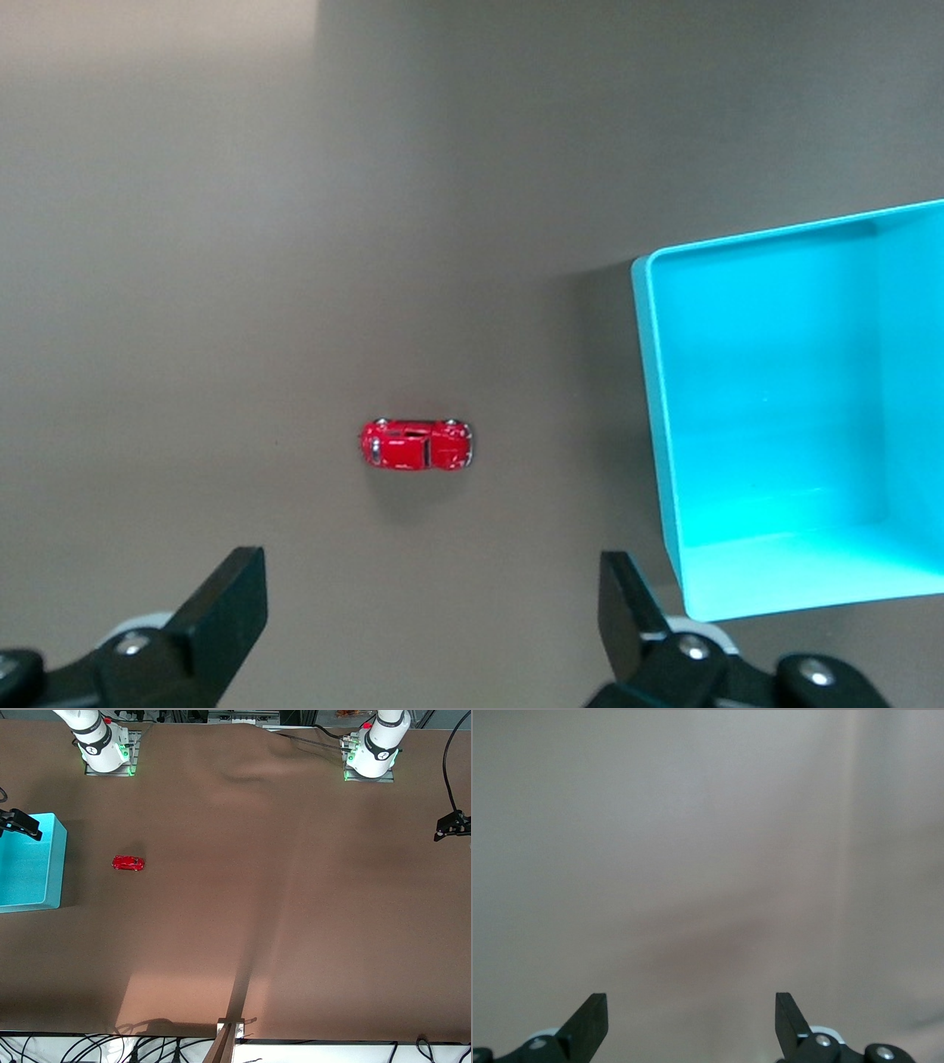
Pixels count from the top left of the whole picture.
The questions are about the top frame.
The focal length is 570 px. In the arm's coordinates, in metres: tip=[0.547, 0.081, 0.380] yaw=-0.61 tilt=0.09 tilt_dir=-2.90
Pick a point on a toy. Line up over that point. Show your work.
Toy: at (416, 443)
Spot straight below the gripper: (485, 344)
Gap right in the picture ≈ -0.060 m
Gap up in the picture ≈ -0.081 m
Picture right, in the arm's axes = (cos(yaw), sin(yaw)) = (cos(-0.61), sin(-0.61)) = (0.820, -0.573)
Picture up, in the arm's axes = (-sin(yaw), cos(yaw)) = (0.573, 0.820)
Move = gap right · picture right + gap up · picture up = -0.060 · (0.820, -0.573) + (-0.081) · (0.573, 0.820) = (-0.096, -0.032) m
Target = tip + move = (0.547, 0.081) + (-0.096, -0.032) = (0.451, 0.049) m
Distance to move = √((-0.096)² + (-0.032)²) = 0.101 m
Already lined up (within 0.02 m)? 0.101 ≥ 0.02, so no
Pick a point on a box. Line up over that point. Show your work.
Box: at (647, 354)
Spot straight below the gripper: (485, 344)
Gap right in the picture ≈ 0.145 m
Gap up in the picture ≈ -0.006 m
Picture right, in the arm's axes = (cos(yaw), sin(yaw)) = (cos(-0.61), sin(-0.61)) = (0.820, -0.573)
Picture up, in the arm's axes = (-sin(yaw), cos(yaw)) = (0.573, 0.820)
Move = gap right · picture right + gap up · picture up = 0.145 · (0.820, -0.573) + (-0.006) · (0.573, 0.820) = (0.115, -0.088) m
Target = tip + move = (0.547, 0.081) + (0.115, -0.088) = (0.662, -0.007) m
Distance to move = √(0.115² + (-0.088)²) = 0.145 m
Already lined up (within 0.02 m)? 0.145 ≥ 0.02, so no
